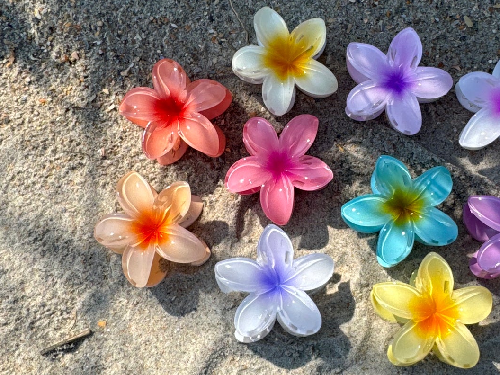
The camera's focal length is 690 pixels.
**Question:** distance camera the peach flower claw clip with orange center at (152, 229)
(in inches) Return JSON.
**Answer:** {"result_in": 18.3}

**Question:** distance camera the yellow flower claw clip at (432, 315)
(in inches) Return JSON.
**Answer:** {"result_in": 17.7}

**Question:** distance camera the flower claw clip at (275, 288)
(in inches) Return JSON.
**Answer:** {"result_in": 17.8}

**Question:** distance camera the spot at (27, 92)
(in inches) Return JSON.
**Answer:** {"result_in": 19.4}

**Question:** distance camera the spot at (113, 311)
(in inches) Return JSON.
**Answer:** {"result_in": 18.6}

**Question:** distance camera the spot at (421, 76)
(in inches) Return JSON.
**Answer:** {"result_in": 18.6}

